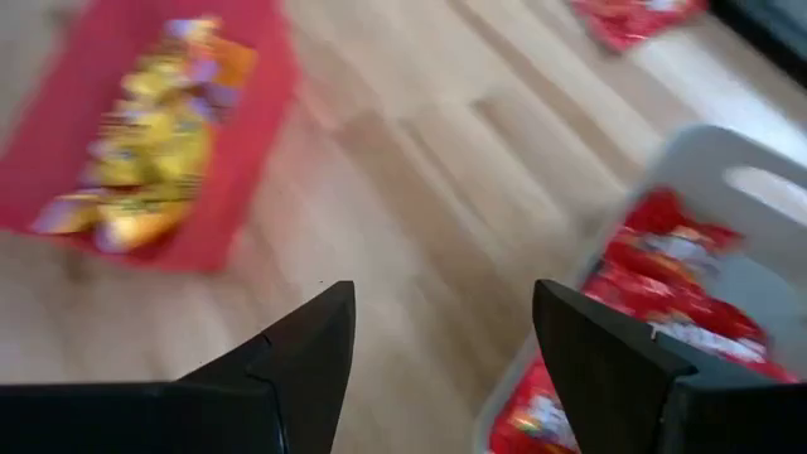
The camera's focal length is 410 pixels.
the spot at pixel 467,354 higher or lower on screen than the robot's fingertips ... lower
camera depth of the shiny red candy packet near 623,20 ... 12 in
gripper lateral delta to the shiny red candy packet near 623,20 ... right 6 in
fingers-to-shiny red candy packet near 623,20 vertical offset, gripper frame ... up 4 in
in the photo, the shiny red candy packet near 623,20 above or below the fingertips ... above
